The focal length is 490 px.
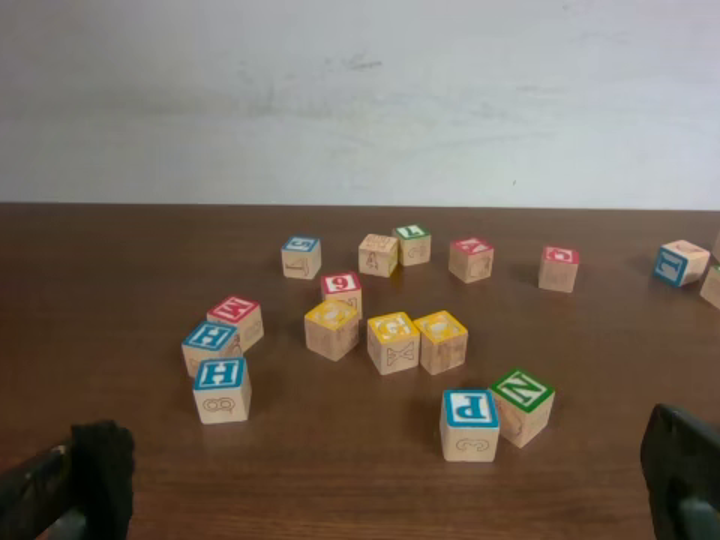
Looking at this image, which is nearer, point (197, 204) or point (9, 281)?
point (9, 281)

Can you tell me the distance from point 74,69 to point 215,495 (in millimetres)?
530

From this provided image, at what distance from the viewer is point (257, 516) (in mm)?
263

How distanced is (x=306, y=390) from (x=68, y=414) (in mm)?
160

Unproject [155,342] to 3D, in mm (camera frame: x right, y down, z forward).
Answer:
(-165, 59, 396)

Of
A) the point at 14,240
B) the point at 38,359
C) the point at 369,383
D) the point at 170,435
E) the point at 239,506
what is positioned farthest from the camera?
the point at 14,240

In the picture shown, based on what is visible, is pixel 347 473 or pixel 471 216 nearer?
pixel 347 473

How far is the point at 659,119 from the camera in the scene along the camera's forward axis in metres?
0.548

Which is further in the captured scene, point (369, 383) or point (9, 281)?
point (9, 281)

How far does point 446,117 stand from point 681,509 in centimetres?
53.5

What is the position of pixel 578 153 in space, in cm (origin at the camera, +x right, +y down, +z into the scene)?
(26.2, -13.9, 57.5)

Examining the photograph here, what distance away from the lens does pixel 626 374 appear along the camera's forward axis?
350 mm

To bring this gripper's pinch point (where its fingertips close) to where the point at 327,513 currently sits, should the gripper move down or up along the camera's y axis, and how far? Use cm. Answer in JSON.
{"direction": "down", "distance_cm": 9.8}

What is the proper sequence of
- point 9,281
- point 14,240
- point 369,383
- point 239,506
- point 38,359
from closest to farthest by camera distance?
point 239,506, point 369,383, point 38,359, point 9,281, point 14,240

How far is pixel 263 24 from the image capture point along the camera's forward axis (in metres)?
0.533

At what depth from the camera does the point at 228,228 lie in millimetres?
581

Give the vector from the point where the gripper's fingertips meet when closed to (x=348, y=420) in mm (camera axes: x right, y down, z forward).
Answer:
(-9, 65, 225)

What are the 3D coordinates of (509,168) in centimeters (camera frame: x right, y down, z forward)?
(18.2, -12.3, 59.0)

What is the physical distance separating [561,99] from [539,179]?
0.311 feet

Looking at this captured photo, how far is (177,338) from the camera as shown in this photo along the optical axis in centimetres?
40.1

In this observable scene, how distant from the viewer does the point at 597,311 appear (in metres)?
0.418

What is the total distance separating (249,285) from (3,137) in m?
0.419

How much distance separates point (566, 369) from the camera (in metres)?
0.357

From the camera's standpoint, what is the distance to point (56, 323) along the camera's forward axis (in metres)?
0.423

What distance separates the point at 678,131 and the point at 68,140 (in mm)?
739

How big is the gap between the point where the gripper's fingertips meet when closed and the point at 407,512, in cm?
19.5

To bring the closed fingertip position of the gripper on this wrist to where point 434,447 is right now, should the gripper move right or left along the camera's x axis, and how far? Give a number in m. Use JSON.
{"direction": "right", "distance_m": 0.045}
